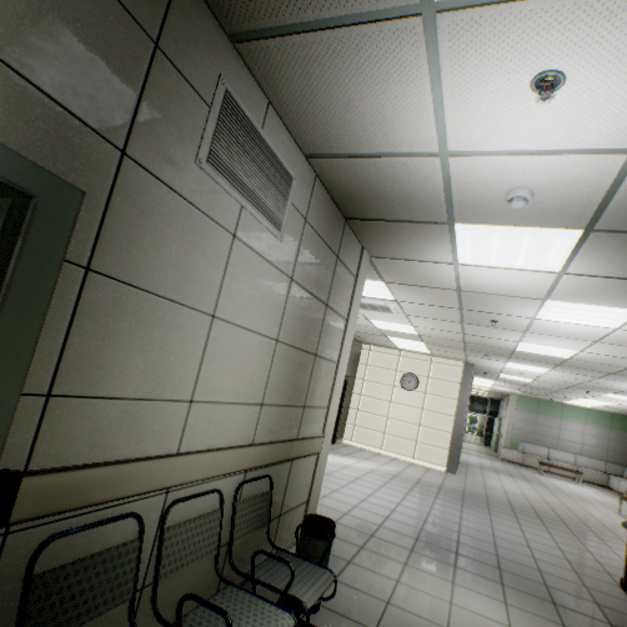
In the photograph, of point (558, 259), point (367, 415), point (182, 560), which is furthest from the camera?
point (367, 415)

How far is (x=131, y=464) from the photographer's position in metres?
1.80

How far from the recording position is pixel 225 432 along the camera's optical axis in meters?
2.54

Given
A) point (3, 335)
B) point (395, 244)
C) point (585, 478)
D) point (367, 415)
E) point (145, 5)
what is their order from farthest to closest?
point (585, 478)
point (367, 415)
point (395, 244)
point (145, 5)
point (3, 335)

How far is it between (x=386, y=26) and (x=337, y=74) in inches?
15.0

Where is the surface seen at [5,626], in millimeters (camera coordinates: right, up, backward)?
(-1118, -1138, -1414)

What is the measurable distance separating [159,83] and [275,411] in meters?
2.28

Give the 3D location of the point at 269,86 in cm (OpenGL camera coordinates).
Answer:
(-26, 130, -234)

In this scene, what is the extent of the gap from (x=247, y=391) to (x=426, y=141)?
6.47 ft

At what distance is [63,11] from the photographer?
135 cm

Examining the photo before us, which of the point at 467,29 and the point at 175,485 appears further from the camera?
the point at 175,485

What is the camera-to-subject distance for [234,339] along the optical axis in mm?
2488

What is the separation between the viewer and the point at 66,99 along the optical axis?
139 centimetres

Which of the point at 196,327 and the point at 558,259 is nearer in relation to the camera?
the point at 196,327

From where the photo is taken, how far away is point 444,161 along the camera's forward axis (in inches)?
105

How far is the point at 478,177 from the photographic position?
2.74m

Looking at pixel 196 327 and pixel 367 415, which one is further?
pixel 367 415

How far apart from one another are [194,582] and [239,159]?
2579mm

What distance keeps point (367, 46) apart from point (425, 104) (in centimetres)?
46

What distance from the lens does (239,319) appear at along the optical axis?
8.23 feet

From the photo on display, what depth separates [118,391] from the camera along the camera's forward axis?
174 centimetres

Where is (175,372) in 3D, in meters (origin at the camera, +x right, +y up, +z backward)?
(-0.71, -0.31, -2.05)

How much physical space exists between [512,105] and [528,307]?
3886 mm
